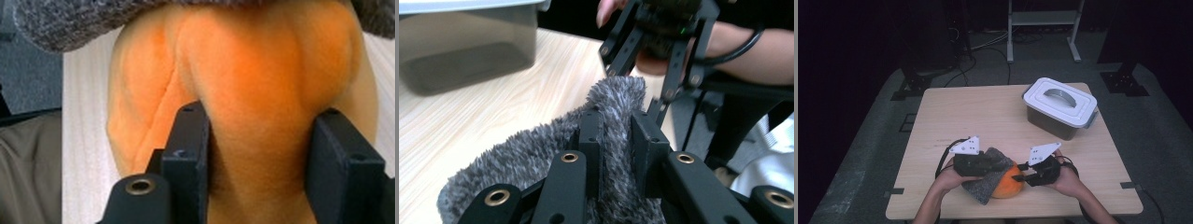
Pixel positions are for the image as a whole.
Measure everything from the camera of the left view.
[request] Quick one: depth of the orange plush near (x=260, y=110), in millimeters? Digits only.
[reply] 84
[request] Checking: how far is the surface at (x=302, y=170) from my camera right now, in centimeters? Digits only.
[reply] 9.4
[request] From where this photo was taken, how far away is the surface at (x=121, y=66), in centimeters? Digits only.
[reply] 12.3
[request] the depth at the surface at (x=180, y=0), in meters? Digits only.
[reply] 0.097
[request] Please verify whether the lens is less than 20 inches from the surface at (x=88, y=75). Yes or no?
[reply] yes
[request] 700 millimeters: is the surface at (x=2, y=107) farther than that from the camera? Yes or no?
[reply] no
